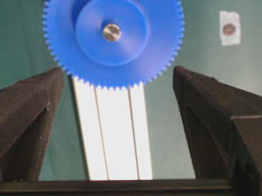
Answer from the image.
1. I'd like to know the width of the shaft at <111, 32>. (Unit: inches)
Around 0.4 in, I'd say.
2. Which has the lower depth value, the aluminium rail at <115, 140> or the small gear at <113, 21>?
The small gear is closer.
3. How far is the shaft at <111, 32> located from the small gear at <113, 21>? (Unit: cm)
Approximately 0.7 cm.
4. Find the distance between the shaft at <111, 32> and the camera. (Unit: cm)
Close to 21.1 cm.
